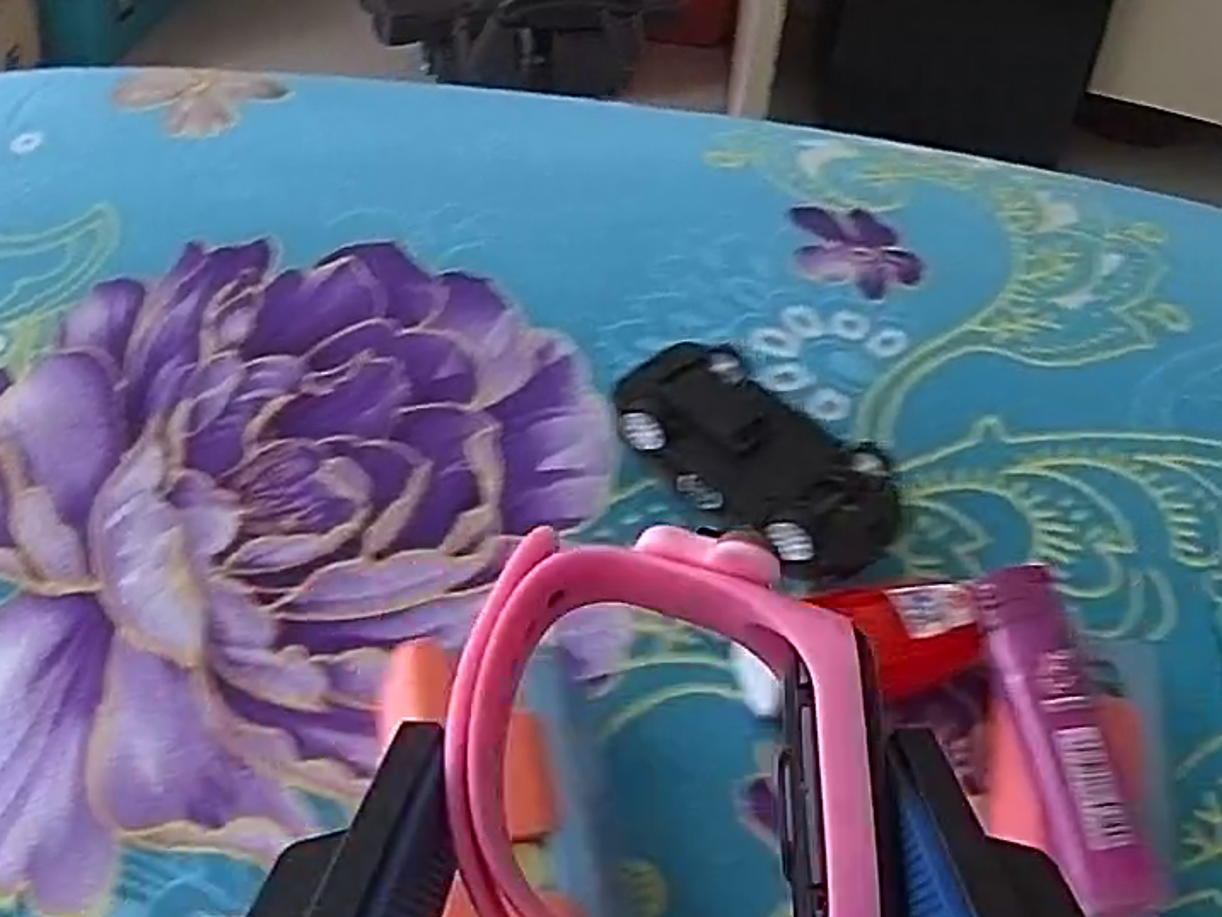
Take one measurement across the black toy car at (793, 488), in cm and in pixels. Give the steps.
Physical size ≈ 7.3 cm
Opposite edges: (629, 372), (883, 552)
Size in pixels = √((883 − 629)² + (552 − 372)²) = 311 px
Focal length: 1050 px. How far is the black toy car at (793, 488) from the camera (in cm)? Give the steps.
Depth = focal length × physical size / size in pixels = 1050 × 7.3 / 311 = 24.6 cm
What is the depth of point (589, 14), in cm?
95.7
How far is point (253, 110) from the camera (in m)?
0.37
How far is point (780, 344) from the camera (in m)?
0.29
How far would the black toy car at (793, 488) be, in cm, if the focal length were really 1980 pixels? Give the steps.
Depth = focal length × physical size / size in pixels = 1980 × 7.3 / 311 = 46.5 cm
